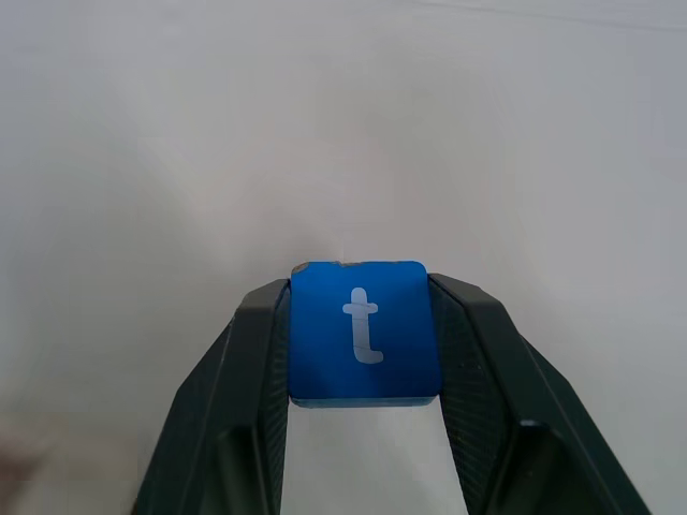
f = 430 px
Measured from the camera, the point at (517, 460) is 6.0 cm away.
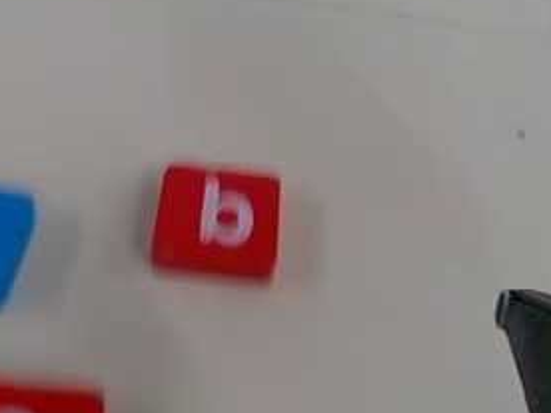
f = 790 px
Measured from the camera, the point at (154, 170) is 21.2 cm away.
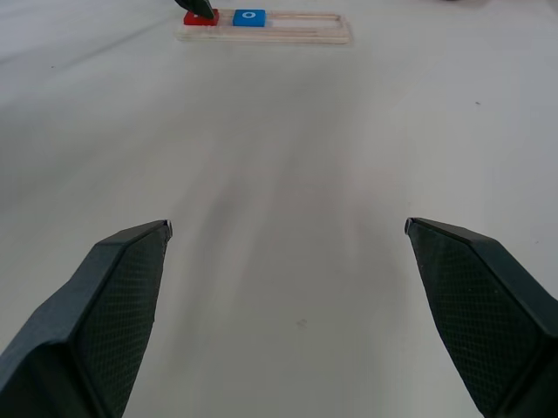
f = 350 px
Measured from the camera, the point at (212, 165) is 21.5 cm away.
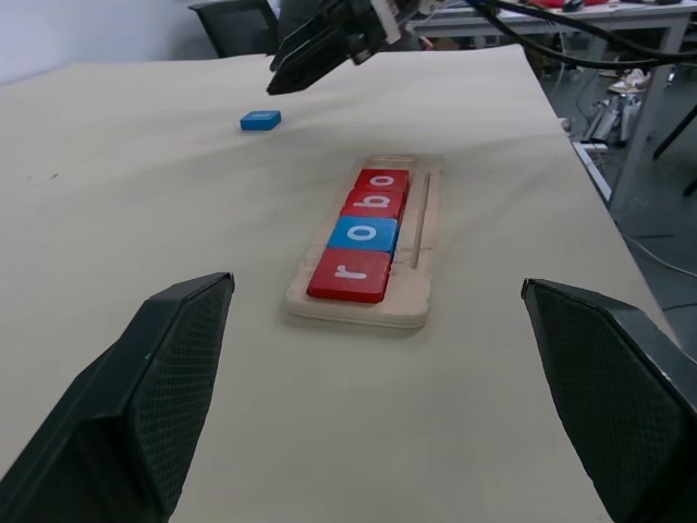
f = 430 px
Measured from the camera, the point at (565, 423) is 8.3 cm away.
